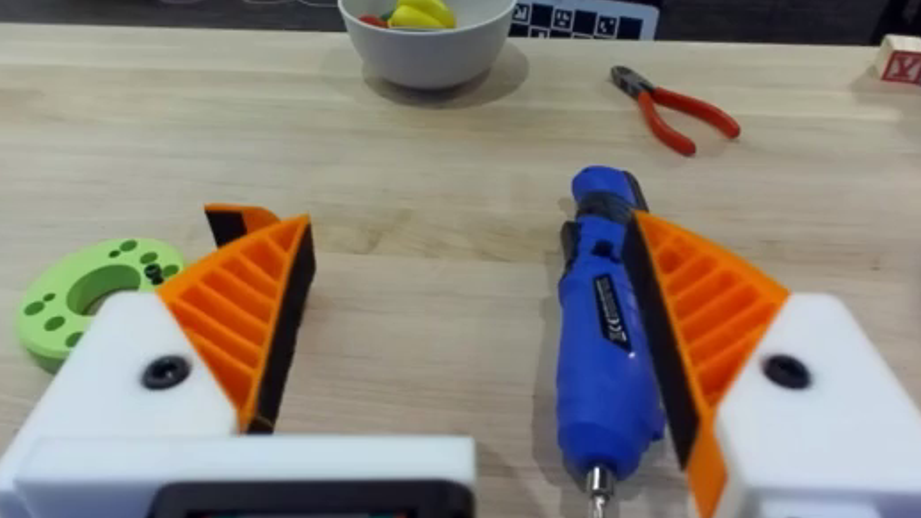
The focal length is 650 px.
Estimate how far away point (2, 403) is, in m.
0.327
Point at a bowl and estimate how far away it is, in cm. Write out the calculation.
Pixel: (427, 59)
Edges: (345, 25), (509, 25)
Size in pixels = 509 - 345 = 164 px
Actual size ~ 13.0 cm
Distance = focal length * actual size / size in pixels = 650 * 13.0 / 164 = 51.5 cm
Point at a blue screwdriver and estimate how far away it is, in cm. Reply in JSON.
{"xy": [608, 408], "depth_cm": 27.5}
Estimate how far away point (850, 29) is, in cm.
275.8
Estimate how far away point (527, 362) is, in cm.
34.3
